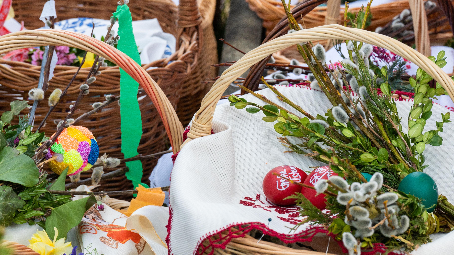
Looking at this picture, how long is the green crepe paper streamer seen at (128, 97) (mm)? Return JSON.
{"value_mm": 231}
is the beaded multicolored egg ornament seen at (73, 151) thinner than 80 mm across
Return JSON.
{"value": true}
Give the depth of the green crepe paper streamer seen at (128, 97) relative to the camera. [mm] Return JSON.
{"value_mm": 1110}
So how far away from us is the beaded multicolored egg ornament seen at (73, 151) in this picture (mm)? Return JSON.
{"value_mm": 1092}
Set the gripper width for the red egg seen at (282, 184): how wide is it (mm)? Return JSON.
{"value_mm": 45}
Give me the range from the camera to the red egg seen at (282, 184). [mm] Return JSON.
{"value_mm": 1027}
